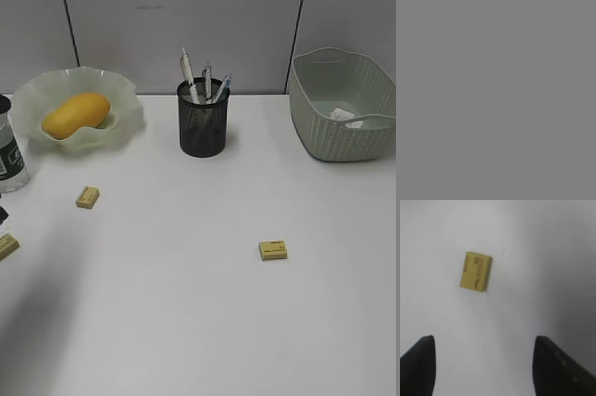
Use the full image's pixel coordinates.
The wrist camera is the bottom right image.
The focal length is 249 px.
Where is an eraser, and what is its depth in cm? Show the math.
Location: (476, 271)
Opposite edges: (472, 290), (479, 253)
Size in the image = √((479 − 472)² + (290 − 253)²) = 38 px
Physical size ≈ 3.2 cm
Depth = focal length × physical size ÷ size in the image = 249 × 3.2 ÷ 38 = 21.0 cm
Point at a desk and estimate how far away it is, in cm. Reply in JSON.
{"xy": [483, 347], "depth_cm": 23.0}
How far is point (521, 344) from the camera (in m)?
0.22
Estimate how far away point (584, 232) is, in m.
0.20
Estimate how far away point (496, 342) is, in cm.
22.7
